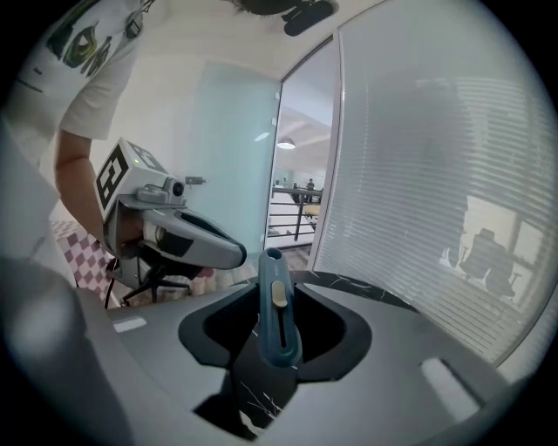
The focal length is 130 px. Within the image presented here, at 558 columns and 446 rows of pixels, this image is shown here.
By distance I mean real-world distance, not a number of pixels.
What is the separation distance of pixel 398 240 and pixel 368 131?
493 millimetres

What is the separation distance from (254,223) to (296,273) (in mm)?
1223

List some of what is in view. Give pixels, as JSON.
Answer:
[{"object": "knife", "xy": [277, 313]}]

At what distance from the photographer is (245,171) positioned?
52.91 inches

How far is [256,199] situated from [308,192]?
81.6cm

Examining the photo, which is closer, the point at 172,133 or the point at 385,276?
the point at 385,276

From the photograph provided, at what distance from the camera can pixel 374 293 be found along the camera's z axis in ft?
1.22

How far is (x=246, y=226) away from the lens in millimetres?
1600

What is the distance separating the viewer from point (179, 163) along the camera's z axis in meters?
1.07

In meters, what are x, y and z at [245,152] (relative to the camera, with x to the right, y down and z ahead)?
(-0.358, -0.726, 1.260)

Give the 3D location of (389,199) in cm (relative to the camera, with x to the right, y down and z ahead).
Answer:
(43.6, -8.5, 43.2)

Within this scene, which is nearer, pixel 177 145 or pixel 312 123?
pixel 177 145

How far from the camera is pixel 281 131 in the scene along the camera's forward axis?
133.0cm

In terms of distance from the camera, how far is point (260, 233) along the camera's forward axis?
1.70m

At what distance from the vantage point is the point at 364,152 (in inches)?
19.99

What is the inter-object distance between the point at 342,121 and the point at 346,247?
65.9cm

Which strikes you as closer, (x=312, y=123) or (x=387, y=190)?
(x=387, y=190)

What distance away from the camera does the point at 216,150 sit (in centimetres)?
116.4
